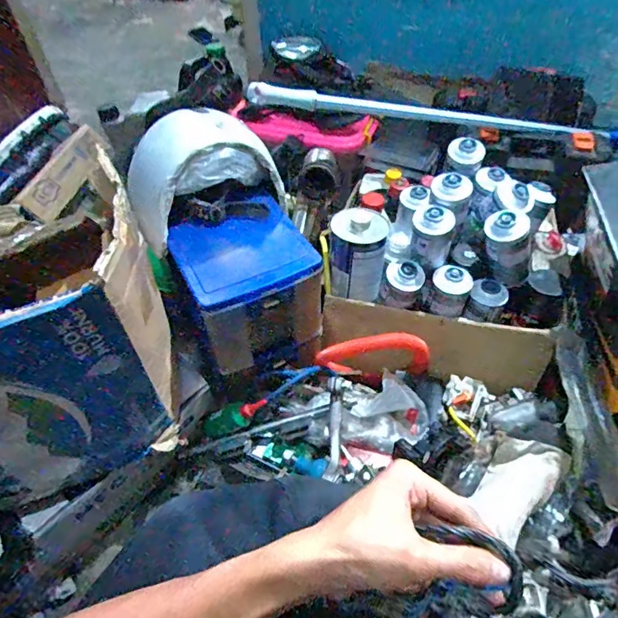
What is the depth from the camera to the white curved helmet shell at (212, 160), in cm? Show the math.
Opposite edges: (129, 203), (269, 152)
Physical span across the line of sight ≈ 22.7 cm
Span in the image = sqrt((269 - 129)^2 + (203 - 152)^2) = 149 px
Focal length ≈ 440 px
Distance from the camera = focal length * physical span / span in the image = 440 * 22.7 / 149 = 67.0 cm
